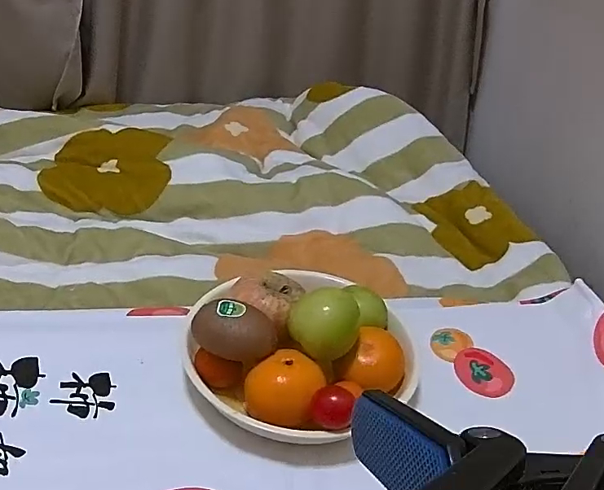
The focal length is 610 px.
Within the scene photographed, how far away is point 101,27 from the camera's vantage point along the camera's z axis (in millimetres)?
1293

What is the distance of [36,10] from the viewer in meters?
1.166

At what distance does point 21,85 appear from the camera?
50.47 inches

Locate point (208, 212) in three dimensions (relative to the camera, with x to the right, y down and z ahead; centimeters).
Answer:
(-15.9, -5.5, 102.6)

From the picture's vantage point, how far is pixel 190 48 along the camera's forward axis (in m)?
1.462

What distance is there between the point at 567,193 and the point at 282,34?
798mm

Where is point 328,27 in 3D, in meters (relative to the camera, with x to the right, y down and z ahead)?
(0.088, -0.556, 1.503)

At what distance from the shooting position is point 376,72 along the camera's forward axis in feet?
5.324

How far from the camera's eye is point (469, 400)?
0.513 metres

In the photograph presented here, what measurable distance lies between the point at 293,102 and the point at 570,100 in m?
0.674

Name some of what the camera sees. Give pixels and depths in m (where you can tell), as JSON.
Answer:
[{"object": "kiwi", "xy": [234, 330], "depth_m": 0.443}, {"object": "small red tomato", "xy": [330, 404], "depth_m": 0.420}, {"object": "striped flower quilt", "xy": [82, 199], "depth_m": 1.045}, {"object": "cream bowl", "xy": [409, 386]}, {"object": "white fruit-print cloth", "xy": [82, 477], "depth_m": 0.394}]

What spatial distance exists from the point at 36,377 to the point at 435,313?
15.31 inches

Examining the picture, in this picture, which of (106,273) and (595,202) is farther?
(595,202)

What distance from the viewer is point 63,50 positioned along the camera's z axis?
1.225 metres

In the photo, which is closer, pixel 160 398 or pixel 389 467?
pixel 389 467

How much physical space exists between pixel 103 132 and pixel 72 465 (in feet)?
2.979

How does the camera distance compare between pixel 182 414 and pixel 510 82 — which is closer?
pixel 182 414

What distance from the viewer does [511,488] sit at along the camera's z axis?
0.313 feet
